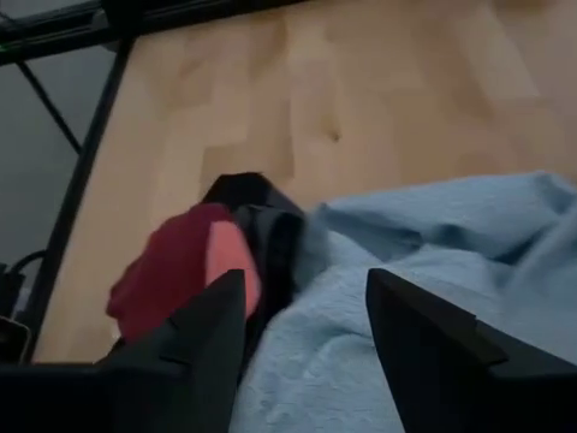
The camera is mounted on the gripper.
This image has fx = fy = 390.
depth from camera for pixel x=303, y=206 It's about 31.0 centimeters away.
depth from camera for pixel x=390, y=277 It's about 10.1 centimeters away.
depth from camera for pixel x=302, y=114 It's about 36.8 centimeters away.
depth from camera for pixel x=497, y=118 It's about 33.0 centimeters away.
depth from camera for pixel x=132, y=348 It's about 6.3 centimeters away.
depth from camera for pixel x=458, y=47 It's about 38.7 centimeters away.
